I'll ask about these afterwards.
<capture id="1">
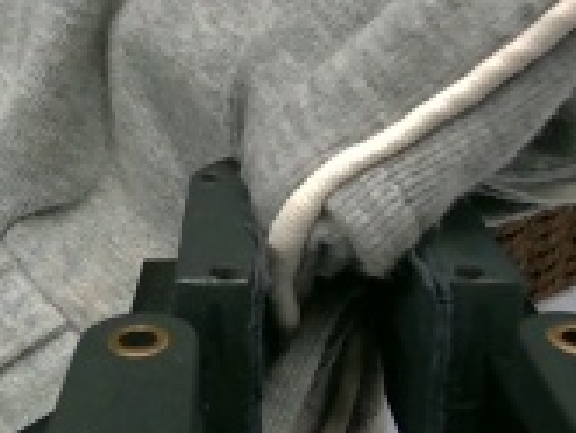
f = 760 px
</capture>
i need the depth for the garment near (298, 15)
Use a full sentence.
The estimated depth of the garment near (298, 15) from the camera is 9.1 centimeters.
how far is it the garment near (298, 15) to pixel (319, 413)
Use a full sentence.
As the crow flies, the garment near (298, 15) to pixel (319, 413) is 4.9 centimeters.
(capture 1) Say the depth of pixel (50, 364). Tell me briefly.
Pixel (50, 364) sits 11.6 centimeters from the camera.
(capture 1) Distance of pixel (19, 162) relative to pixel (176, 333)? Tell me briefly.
The estimated distance from pixel (19, 162) to pixel (176, 333) is 7.7 centimeters.
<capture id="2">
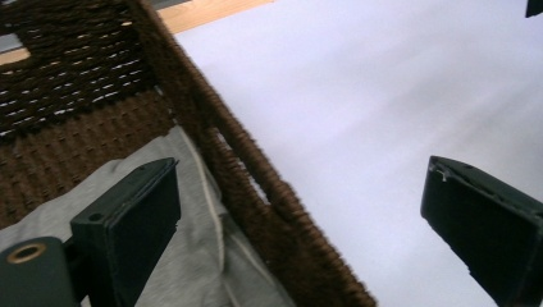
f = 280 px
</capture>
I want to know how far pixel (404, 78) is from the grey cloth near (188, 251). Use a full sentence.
The distance separating pixel (404, 78) and the grey cloth near (188, 251) is roughly 31.8 centimeters.
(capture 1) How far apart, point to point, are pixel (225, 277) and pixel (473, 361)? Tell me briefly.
The Euclidean distance from pixel (225, 277) to pixel (473, 361) measures 2.6 centimeters.
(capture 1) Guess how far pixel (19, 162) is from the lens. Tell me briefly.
Judging by eye, pixel (19, 162) is 13.2 centimeters from the camera.
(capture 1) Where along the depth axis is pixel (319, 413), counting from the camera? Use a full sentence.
The estimated depth of pixel (319, 413) from the camera is 9.5 centimeters.
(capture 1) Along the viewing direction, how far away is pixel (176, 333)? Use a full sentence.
Relative to the camera, pixel (176, 333) sits at a depth of 6.9 centimeters.
